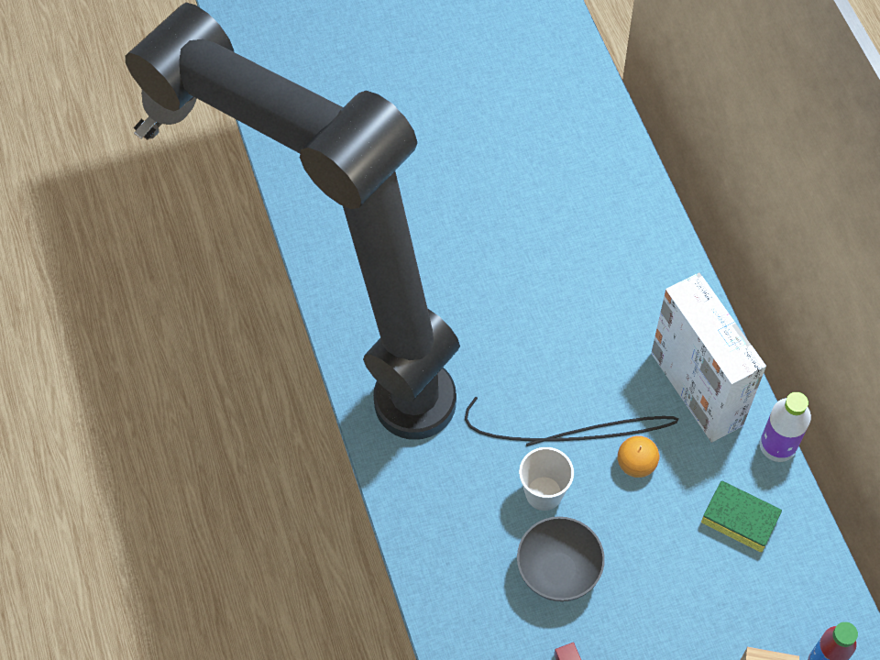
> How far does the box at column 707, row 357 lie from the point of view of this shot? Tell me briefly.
About 2.2 meters from the camera.
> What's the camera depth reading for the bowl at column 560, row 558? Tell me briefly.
2.2 meters from the camera.
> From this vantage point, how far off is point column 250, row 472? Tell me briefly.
Somewhere near 3.2 meters.
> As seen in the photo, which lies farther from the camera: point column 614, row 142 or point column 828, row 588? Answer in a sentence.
Point column 614, row 142 is more distant.
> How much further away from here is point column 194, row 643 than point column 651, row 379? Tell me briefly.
0.7 meters more distance.
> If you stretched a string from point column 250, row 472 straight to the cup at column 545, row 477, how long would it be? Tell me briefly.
About 1.1 meters, straight-line.
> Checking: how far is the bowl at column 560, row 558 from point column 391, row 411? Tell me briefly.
About 0.3 meters, straight-line.
